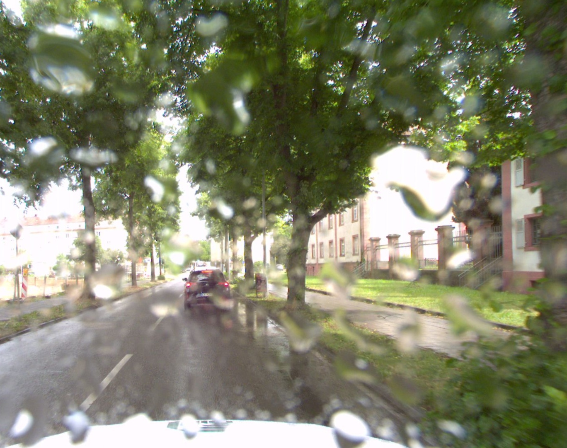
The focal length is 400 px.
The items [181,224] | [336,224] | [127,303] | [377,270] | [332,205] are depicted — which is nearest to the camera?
[332,205]

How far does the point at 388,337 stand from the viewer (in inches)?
339

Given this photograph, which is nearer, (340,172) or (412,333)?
(412,333)

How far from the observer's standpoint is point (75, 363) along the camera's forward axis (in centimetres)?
615

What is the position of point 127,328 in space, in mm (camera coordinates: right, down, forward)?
(-4301, 2836, 10276)

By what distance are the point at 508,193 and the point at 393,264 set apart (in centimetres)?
1255

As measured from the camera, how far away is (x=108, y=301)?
63.0 feet

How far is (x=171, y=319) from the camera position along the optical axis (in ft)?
40.3

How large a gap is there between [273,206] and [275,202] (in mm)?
539

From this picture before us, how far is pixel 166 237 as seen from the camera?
45231 mm

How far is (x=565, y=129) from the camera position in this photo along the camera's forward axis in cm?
365

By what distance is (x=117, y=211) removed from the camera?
28.7 metres

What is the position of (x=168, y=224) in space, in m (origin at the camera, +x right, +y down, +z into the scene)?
(-13.65, -0.08, 45.99)

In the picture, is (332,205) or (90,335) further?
(332,205)

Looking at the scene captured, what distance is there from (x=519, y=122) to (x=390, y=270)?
3223 centimetres

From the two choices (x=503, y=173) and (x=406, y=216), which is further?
(x=406, y=216)

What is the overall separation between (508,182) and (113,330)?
20.8m

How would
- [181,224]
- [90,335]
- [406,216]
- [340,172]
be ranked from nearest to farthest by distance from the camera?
1. [90,335]
2. [340,172]
3. [406,216]
4. [181,224]

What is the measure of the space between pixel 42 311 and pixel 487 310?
50.7ft

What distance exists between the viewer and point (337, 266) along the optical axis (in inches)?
1876

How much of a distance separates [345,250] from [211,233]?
21423 millimetres

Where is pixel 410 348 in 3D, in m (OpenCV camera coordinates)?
(2.05, 2.10, 7.22)

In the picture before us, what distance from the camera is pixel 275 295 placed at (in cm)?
2237
